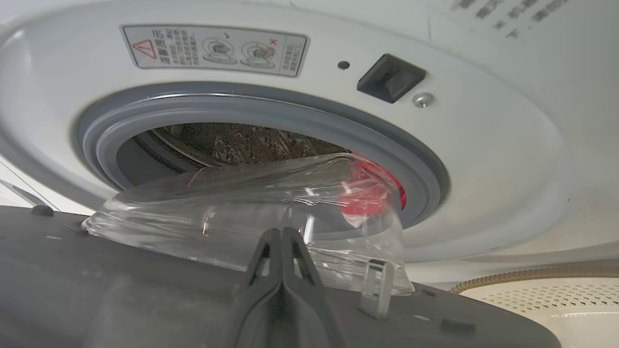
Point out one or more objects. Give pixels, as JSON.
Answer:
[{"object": "latch socket", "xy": [389, 78]}, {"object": "grey gasket", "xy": [259, 115]}, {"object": "clothes", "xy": [368, 193]}]

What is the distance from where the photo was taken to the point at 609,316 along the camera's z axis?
40.6 cm

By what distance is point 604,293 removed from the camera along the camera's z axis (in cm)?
38.0

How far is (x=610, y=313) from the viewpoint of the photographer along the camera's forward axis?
404mm

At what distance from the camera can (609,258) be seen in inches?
12.87
